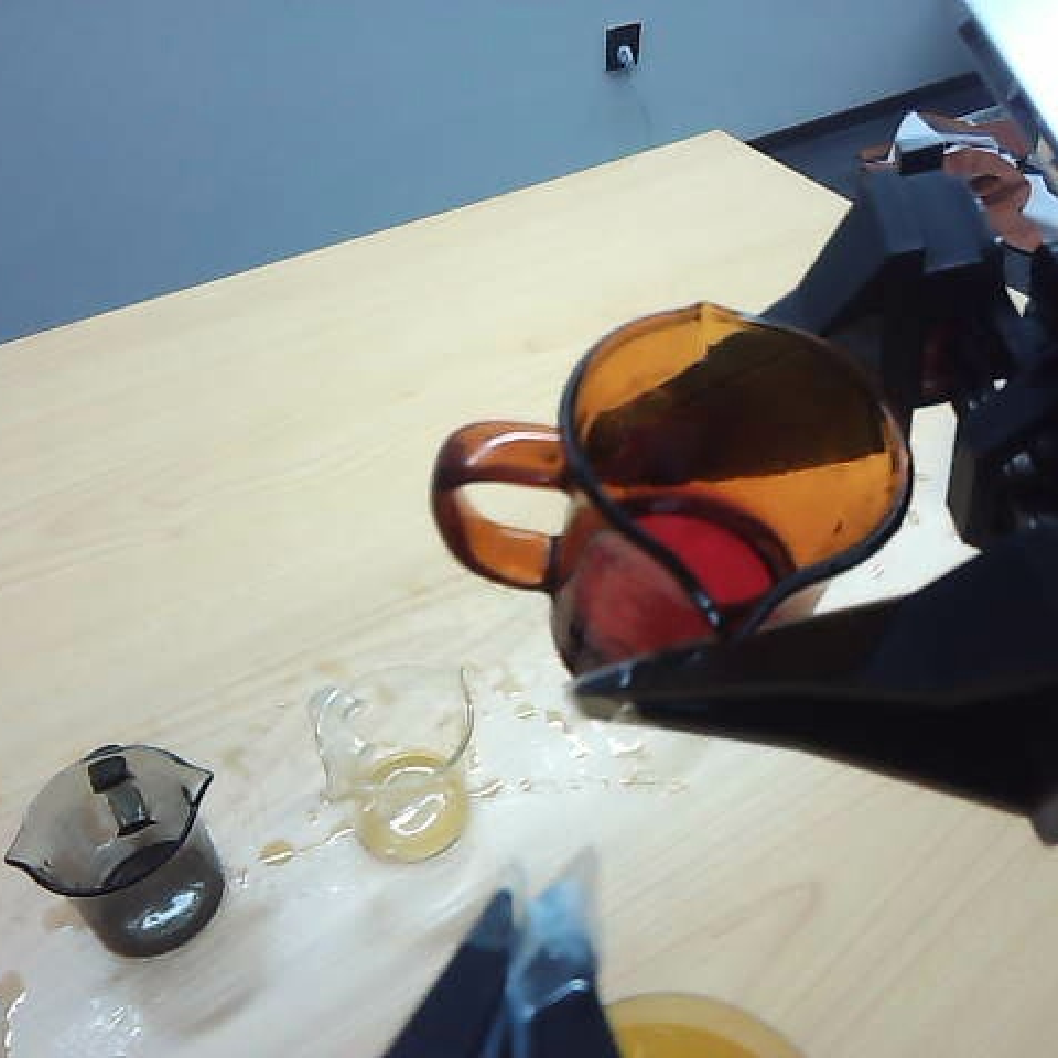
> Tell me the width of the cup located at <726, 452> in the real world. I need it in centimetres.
Probably around 7.4 cm.
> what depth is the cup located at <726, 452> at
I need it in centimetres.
Roughly 19.1 cm.
